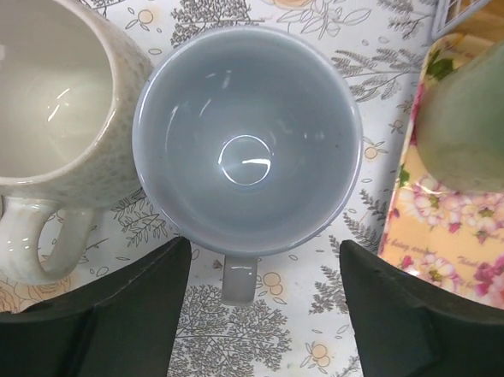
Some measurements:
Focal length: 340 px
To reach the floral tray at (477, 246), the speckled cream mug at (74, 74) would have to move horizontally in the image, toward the right.
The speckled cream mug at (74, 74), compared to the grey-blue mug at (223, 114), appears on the left side in the image.
